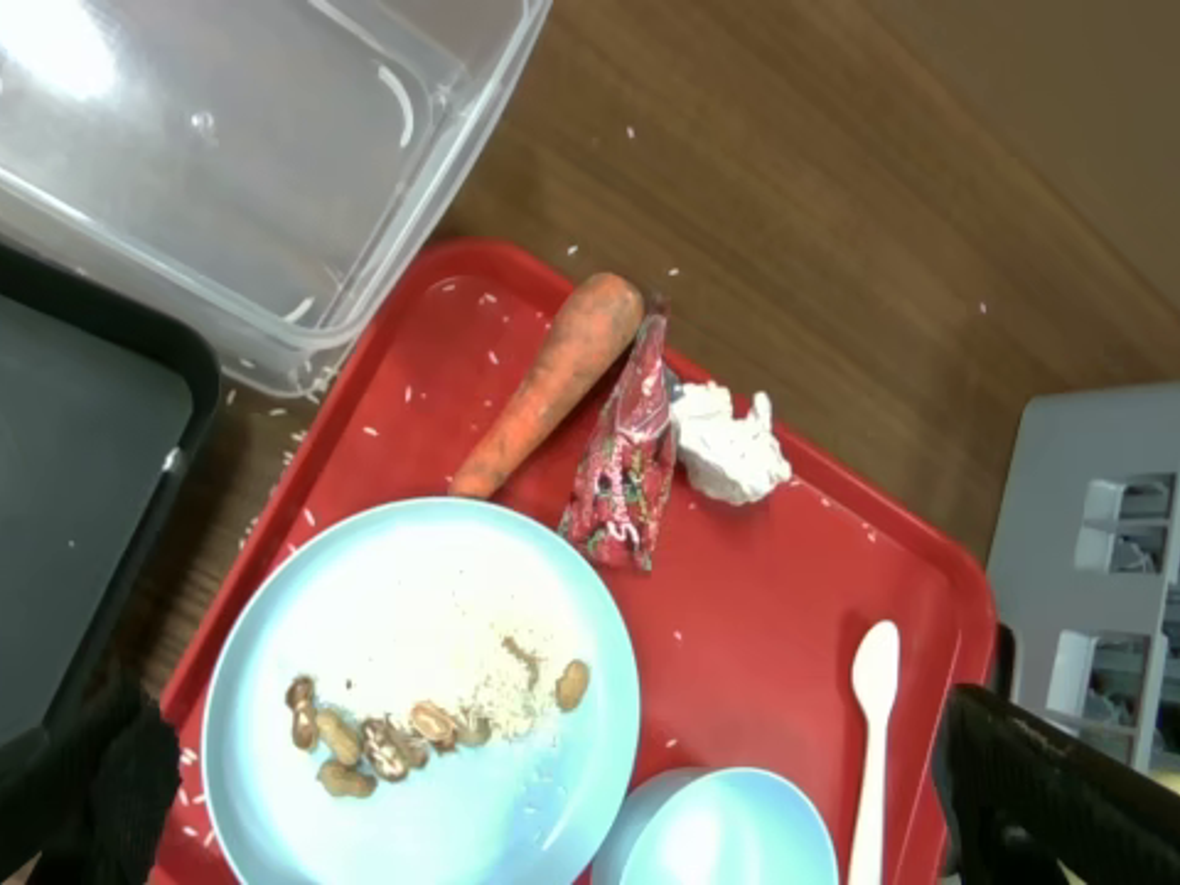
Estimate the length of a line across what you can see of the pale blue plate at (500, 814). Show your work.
True size ≈ 18.4 cm
Edges: (210, 692), (637, 692)
Apparent size = 637 - 210 = 427 px
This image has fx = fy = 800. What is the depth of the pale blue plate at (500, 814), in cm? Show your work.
Depth = focal length × true size / apparent size = 800 × 18.4 / 427 = 34.5 cm
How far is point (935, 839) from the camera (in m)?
0.441
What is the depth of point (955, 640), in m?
0.480
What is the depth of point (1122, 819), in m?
0.064
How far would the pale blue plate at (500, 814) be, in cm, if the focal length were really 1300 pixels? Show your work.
Depth = focal length × true size / apparent size = 1300 × 18.4 / 427 = 56.0 cm
